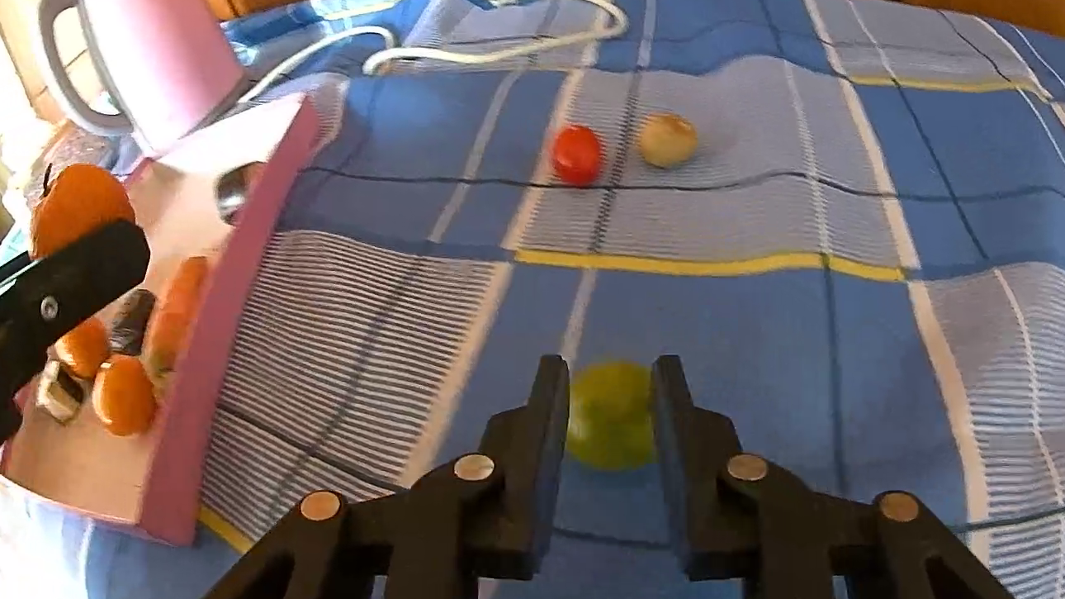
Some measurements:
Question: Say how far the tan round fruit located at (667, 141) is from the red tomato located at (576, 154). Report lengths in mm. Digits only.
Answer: 42

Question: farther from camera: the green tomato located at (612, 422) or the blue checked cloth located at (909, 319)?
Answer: blue checked cloth

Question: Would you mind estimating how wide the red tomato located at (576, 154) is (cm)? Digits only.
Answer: 2.6

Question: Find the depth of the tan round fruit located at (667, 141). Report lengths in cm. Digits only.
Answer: 23.0

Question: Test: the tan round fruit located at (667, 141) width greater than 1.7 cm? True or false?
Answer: True

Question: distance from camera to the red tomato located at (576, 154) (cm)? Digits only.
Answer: 23.0

